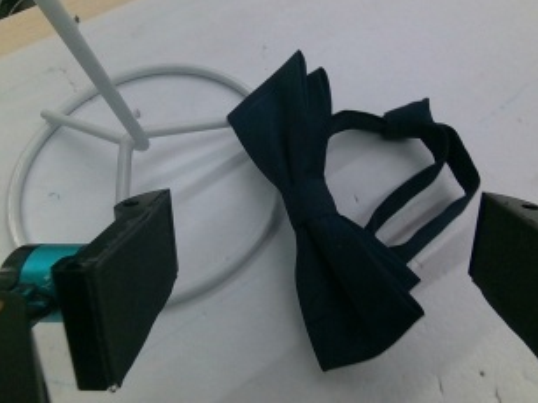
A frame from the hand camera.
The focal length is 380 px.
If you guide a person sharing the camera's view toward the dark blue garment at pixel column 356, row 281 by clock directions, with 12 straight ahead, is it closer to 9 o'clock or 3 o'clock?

3 o'clock

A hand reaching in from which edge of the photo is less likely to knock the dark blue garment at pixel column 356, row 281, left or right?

left

